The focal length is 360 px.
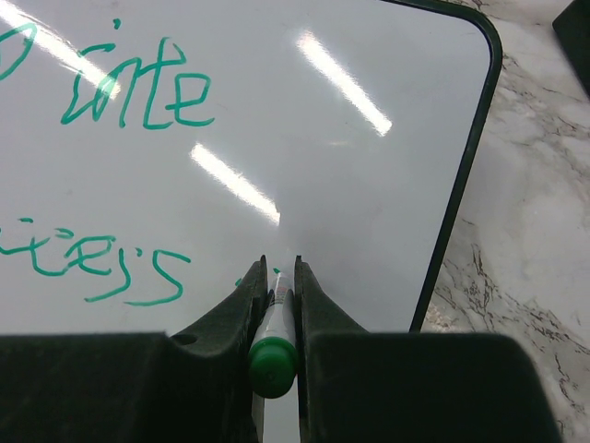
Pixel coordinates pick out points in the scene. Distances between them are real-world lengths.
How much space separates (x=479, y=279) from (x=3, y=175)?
298mm

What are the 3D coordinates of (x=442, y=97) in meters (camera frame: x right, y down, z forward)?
(0.072, -0.063, 0.180)

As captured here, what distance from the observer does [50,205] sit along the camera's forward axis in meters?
0.205

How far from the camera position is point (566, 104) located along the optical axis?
24.9 centimetres

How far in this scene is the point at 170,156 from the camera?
19.6cm

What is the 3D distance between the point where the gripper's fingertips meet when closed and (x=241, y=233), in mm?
58

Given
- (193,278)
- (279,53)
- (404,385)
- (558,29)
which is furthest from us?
(558,29)

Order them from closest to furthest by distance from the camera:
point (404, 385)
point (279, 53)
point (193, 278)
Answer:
point (404, 385), point (279, 53), point (193, 278)

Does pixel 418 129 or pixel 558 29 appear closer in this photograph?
pixel 418 129

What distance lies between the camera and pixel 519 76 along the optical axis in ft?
0.854

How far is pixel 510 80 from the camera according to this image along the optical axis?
261 millimetres

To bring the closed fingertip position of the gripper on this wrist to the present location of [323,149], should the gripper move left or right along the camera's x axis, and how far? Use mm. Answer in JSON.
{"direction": "right", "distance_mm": 19}

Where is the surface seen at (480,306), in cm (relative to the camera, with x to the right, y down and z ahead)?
(12.0, 5.4, 23.5)

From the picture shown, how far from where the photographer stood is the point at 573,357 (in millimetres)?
218

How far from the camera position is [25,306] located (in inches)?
8.48

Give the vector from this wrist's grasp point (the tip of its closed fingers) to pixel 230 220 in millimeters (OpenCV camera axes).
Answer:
(-31, -21, 50)

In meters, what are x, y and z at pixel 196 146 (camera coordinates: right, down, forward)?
(-0.054, -0.041, 0.194)

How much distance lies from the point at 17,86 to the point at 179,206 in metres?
0.109

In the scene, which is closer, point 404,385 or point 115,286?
point 404,385

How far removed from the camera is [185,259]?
0.204 meters

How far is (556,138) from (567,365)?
147mm

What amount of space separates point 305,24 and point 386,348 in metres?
0.183

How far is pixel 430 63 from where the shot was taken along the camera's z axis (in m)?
0.178

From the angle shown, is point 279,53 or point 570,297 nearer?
point 279,53

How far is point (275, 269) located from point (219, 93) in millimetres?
98

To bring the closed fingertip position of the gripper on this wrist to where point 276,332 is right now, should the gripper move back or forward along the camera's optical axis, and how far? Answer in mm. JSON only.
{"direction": "back", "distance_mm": 65}

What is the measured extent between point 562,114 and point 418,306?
0.176m
